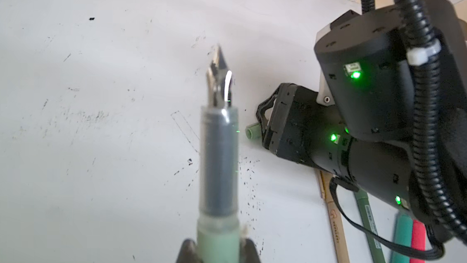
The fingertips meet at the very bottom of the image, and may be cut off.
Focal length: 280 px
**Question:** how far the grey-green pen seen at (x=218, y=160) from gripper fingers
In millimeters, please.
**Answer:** It's 42 mm.

